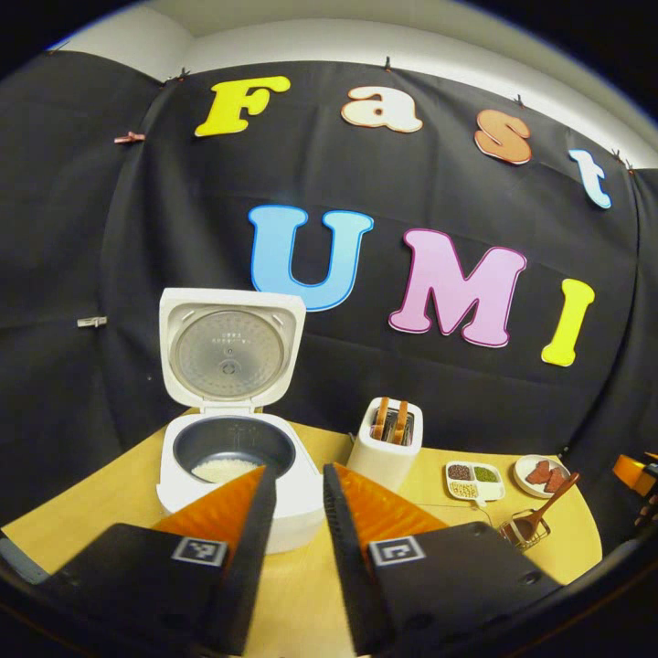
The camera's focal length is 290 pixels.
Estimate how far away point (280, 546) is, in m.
0.309
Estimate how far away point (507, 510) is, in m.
0.412
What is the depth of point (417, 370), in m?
0.693
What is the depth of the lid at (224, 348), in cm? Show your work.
True size ≈ 24.4 cm
Endpoints: (159, 346), (297, 352)
Apparent size = sqrt((297 - 159)^2 + (352 - 346)^2) = 138 px
Distance = focal length * true size / apparent size = 290 * 24.4 / 138 = 51.3 cm
